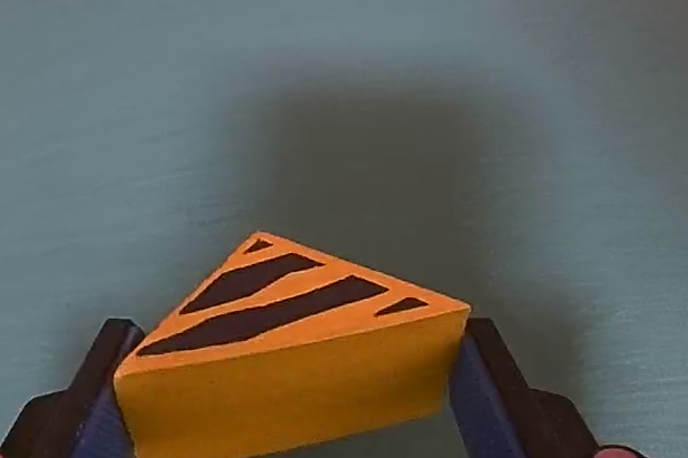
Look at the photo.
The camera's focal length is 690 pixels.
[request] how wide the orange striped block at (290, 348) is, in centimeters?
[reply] Probably around 3.9 centimeters.
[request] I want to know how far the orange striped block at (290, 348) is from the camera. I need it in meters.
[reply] The depth is 0.104 meters.
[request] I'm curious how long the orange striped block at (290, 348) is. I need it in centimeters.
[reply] Probably 5.6 centimeters.
